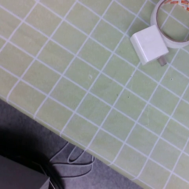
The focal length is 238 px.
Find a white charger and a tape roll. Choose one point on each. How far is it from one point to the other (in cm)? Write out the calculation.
White charger: at (149, 44), depth ≈ 40.4 cm
Tape roll: at (177, 16), depth ≈ 45.5 cm
Offset in the image plane ≈ 8.6 cm
Depth offset = 45.5 - 40.4 = 5.1 cm
Distance = √(offset in the image plane² + depth offset²) = √(8.6² + 5.1²) = 10.0 cm
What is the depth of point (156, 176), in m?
0.41
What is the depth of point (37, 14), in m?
0.39
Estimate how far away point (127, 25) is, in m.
0.43
